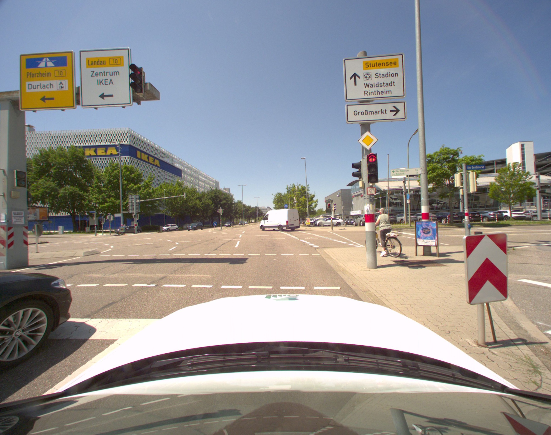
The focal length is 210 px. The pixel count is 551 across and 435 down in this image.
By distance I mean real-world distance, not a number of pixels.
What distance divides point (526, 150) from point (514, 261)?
10912cm

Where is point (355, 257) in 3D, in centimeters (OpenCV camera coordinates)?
(273, 146, 737)

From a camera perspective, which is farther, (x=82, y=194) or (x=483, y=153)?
(x=82, y=194)

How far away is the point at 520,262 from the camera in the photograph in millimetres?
6037

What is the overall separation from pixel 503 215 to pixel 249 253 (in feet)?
114

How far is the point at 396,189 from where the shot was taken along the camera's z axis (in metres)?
41.8

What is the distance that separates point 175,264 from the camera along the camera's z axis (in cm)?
683

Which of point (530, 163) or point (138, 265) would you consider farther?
point (530, 163)

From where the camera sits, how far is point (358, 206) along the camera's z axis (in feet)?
192

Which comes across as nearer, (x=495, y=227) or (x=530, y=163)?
(x=495, y=227)

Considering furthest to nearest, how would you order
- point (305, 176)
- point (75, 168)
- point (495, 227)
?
1. point (75, 168)
2. point (305, 176)
3. point (495, 227)

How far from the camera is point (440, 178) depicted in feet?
62.5

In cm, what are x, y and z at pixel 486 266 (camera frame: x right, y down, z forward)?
(585, 140, 584)

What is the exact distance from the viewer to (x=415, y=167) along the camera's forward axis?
7698 mm

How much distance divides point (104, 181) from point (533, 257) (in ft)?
191

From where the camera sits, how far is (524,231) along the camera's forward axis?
14.1 meters

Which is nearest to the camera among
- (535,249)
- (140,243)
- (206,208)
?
(535,249)

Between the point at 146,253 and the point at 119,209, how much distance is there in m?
43.7

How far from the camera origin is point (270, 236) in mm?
16311

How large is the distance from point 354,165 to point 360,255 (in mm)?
3388

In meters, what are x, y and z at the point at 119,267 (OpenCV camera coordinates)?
(-5.04, 1.60, 6.51)

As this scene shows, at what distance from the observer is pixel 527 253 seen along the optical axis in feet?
23.7

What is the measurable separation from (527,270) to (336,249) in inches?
214
